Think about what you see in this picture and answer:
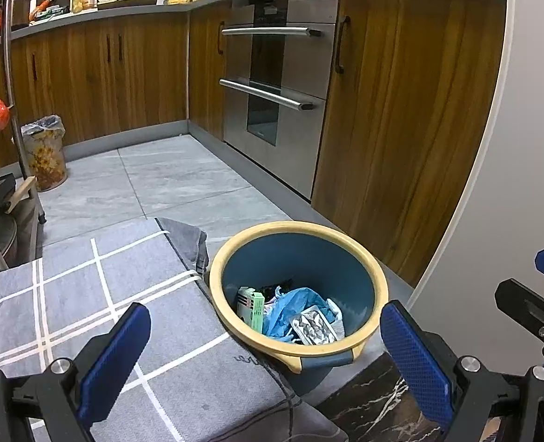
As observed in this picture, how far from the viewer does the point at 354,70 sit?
0.577 metres

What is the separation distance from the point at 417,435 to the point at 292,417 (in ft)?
1.104

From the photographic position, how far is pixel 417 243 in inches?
22.81

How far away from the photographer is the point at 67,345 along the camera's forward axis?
0.285 m

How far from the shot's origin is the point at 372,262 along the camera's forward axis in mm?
433

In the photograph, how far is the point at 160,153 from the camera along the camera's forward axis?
54.09 inches

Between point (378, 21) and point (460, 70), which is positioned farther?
point (378, 21)

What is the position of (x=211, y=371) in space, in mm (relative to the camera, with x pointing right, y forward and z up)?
(-70, 298, -176)

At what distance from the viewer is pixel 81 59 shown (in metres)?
1.014

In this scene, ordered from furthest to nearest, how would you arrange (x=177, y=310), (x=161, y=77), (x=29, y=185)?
(x=161, y=77)
(x=29, y=185)
(x=177, y=310)

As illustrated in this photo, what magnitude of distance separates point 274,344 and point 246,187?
89.3 cm

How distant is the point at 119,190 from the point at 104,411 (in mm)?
1164

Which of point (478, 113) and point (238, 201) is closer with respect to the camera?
point (478, 113)

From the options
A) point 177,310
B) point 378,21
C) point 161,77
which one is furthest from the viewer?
point 161,77

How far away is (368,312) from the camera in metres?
0.395

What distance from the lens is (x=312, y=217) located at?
2.901 ft

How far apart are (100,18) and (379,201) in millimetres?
1473

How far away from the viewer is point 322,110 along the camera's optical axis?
2.326 feet

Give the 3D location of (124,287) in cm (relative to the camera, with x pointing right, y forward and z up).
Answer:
(-22.4, 38.5, -10.0)

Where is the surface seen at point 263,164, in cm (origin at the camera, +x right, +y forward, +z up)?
(-3.2, 102.8, 20.7)

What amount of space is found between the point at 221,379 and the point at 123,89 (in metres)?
1.481

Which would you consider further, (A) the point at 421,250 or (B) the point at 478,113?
(A) the point at 421,250

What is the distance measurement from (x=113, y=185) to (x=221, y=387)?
1.062 meters
